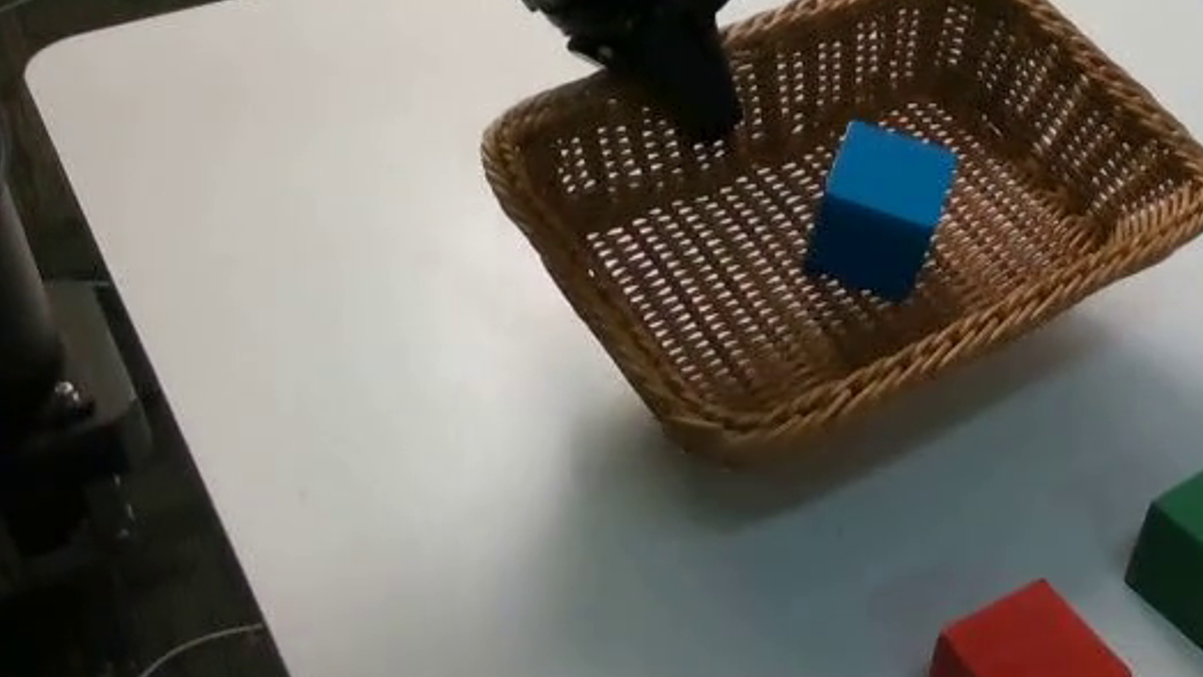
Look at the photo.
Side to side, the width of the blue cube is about 4.8 centimetres.
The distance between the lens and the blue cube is 60.8 centimetres.
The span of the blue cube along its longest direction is 7.1 centimetres.
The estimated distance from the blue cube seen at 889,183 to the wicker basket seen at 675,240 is 10.6 centimetres.
